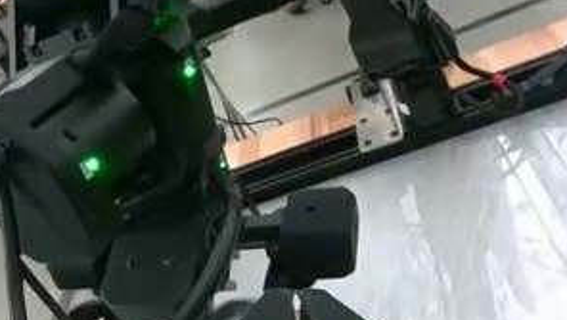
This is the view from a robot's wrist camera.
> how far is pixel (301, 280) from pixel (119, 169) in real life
Approximately 12.6 cm
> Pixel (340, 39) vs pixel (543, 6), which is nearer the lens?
Pixel (543, 6)
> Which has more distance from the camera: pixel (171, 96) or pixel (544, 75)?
Pixel (544, 75)
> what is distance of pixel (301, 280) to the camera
Approximately 33.6 cm
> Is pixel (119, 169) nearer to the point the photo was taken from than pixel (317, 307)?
No
